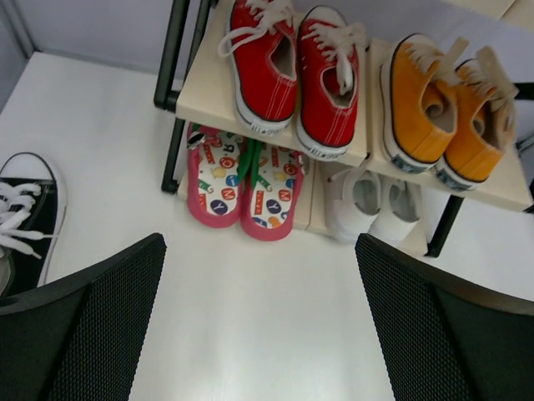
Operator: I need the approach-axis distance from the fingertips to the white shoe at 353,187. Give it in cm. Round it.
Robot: 28 centimetres
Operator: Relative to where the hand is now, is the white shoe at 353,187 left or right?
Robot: right
